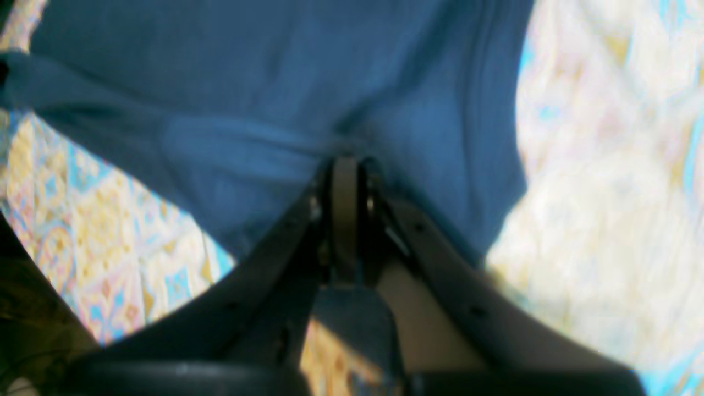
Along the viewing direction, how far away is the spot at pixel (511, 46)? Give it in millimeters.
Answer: approximately 163 mm
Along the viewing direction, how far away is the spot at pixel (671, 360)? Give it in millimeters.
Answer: approximately 126 mm
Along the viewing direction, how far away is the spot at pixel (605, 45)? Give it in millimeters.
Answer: approximately 148 mm
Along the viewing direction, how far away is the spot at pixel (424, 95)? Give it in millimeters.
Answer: approximately 167 mm
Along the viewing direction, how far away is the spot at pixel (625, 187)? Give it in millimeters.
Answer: approximately 139 mm
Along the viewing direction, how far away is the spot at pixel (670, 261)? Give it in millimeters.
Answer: approximately 130 mm
